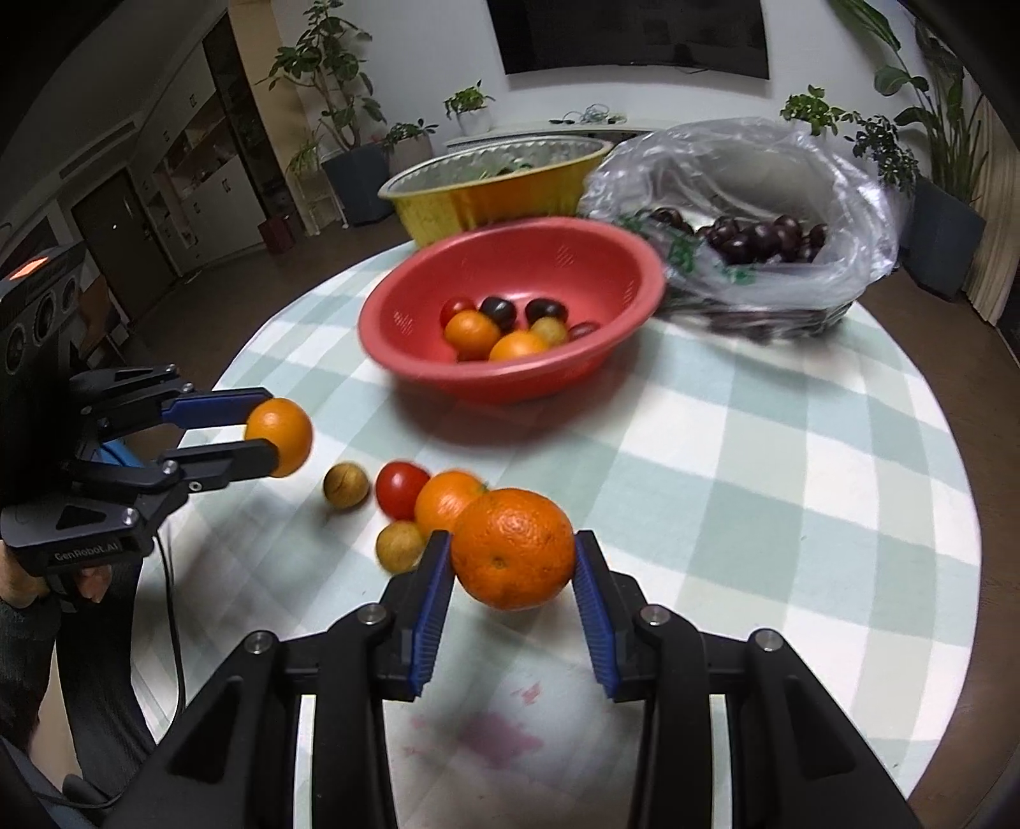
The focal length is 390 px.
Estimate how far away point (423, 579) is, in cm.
9.4
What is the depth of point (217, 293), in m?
2.310
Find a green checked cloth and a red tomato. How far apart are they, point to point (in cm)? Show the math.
Green checked cloth: pixel (765, 511), depth ~ 16.2 cm
Red tomato: pixel (402, 490), depth ~ 18.0 cm
Offset in the image plane ~ 17.8 cm
Depth offset = 18.0 - 16.2 = 1.8 cm
Total distance = sqrt(offset in the image plane**2 + depth offset**2) = sqrt(17.8**2 + 1.8**2) = 17.9 cm
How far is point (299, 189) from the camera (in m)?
2.090
